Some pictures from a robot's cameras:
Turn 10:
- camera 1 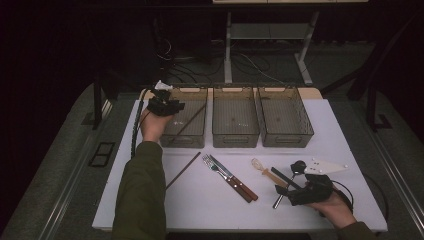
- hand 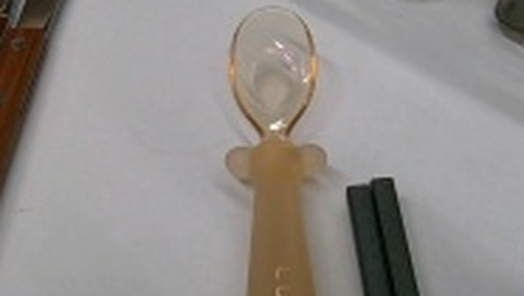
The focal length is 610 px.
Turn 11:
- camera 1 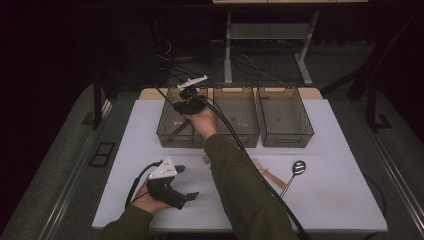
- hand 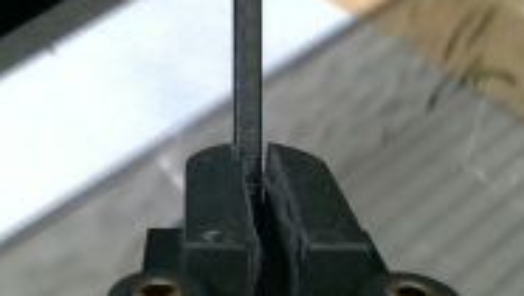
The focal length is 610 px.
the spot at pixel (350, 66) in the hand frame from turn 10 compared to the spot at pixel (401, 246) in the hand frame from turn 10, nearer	the spot at pixel (401, 246) in the hand frame from turn 10
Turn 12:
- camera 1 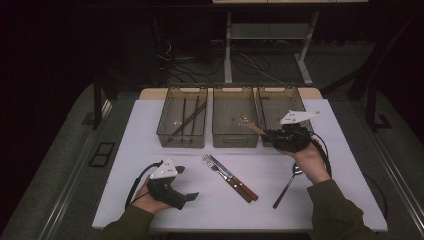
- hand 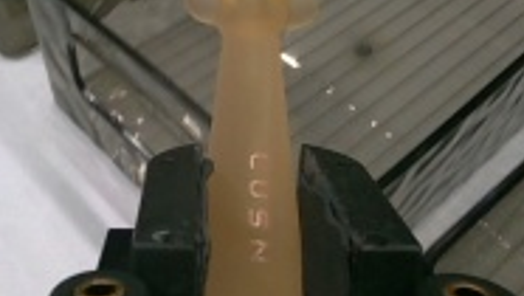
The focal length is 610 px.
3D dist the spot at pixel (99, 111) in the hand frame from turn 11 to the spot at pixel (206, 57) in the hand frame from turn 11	5.8 centimeters
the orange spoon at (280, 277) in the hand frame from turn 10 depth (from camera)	13.8 centimeters
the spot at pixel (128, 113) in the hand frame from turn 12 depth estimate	21.6 centimeters
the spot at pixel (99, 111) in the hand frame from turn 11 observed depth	27.9 centimeters
